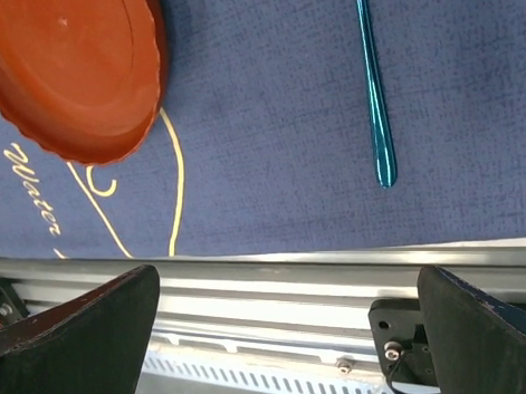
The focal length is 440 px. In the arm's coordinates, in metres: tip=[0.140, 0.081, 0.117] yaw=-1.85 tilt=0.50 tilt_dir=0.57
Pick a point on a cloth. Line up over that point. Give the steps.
Cloth: pixel (255, 162)
Spot straight below the gripper: (365, 152)
Gap right in the picture ≈ -0.067 m
Gap up in the picture ≈ -0.018 m
Picture right, in the arm's axes = (cos(yaw), sin(yaw)) = (cos(-1.85), sin(-1.85)) = (-0.276, -0.961)
Picture up, in the arm's axes = (-sin(yaw), cos(yaw)) = (0.961, -0.276)
Move = gap right · picture right + gap up · picture up = -0.067 · (-0.276, -0.961) + (-0.018) · (0.961, -0.276) = (0.001, 0.069) m
New position = tip + move = (0.140, 0.081) + (0.001, 0.069) = (0.141, 0.150) m
Distance to move = √(0.001² + 0.069²) = 0.069 m
Already lined up (within 0.02 m)? 0.069 ≥ 0.02, so no
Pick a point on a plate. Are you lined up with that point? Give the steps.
Plate: pixel (54, 22)
Spot straight below the gripper: (365, 152)
Gap right in the picture ≈ -0.196 m
Gap up in the picture ≈ 0.054 m
Picture right, in the arm's axes = (cos(yaw), sin(yaw)) = (cos(-1.85), sin(-1.85)) = (-0.276, -0.961)
Picture up, in the arm's axes = (-sin(yaw), cos(yaw)) = (0.961, -0.276)
Move = gap right · picture right + gap up · picture up = -0.196 · (-0.276, -0.961) + 0.054 · (0.961, -0.276) = (0.106, 0.173) m
New position = tip + move = (0.140, 0.081) + (0.106, 0.173) = (0.246, 0.254) m
Distance to move = √(0.106² + 0.173²) = 0.203 m
Lined up (within 0.02 m)? 0.203 ≥ 0.02, so no
